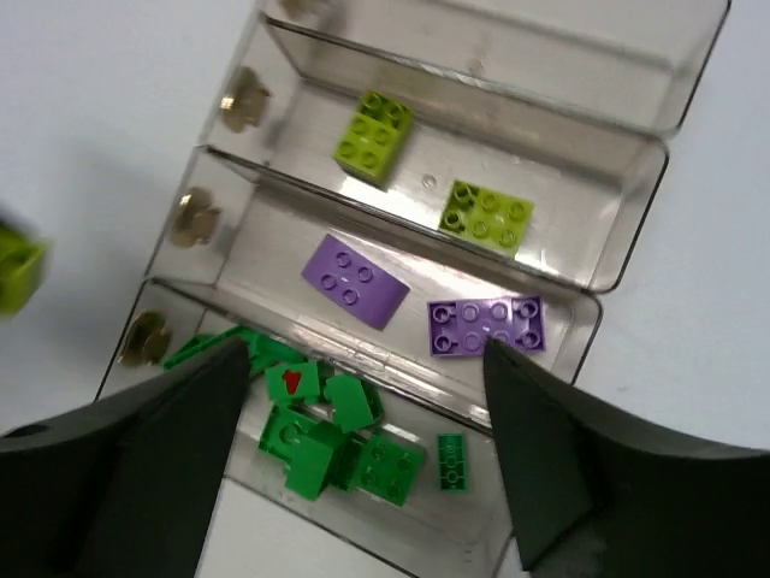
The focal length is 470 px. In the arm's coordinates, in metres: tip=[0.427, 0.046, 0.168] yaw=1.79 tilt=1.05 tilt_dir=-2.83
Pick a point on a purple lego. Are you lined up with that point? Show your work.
Purple lego: pixel (338, 271)
Where the gripper would land, going straight down: (415, 359)
Gap right in the image: about -0.043 m
Gap up in the image: about 0.052 m
Image right, in the arm's axes = (cos(yaw), sin(yaw)) = (cos(1.79), sin(1.79)) = (-0.217, 0.976)
Image up, in the arm's axes = (-sin(yaw), cos(yaw)) = (-0.976, -0.217)
Move = gap right * image right + gap up * image up = -0.043 * (-0.217, 0.976) + 0.052 * (-0.976, -0.217) = (-0.041, -0.053) m
Target = tip + move = (0.427, 0.046) + (-0.041, -0.053) = (0.386, -0.007) m
Length of the move = sqrt((-0.041)^2 + (-0.053)^2) = 0.067 m
Lined up (within 0.02 m)? 0.067 >= 0.02, so no
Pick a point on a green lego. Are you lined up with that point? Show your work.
Green lego: pixel (369, 147)
Where the gripper would land, going straight down: (415, 359)
Gap right in the image: about -0.023 m
Gap up in the image: about 0.126 m
Image right, in the arm's axes = (cos(yaw), sin(yaw)) = (cos(1.79), sin(1.79)) = (-0.217, 0.976)
Image up, in the arm's axes = (-sin(yaw), cos(yaw)) = (-0.976, -0.217)
Move = gap right * image right + gap up * image up = -0.023 * (-0.217, 0.976) + 0.126 * (-0.976, -0.217) = (-0.118, -0.050) m
Target = tip + move = (0.427, 0.046) + (-0.118, -0.050) = (0.309, -0.004) m
Length of the move = sqrt((-0.118)^2 + (-0.050)^2) = 0.128 m
Lined up (within 0.02 m)? 0.128 >= 0.02, so no
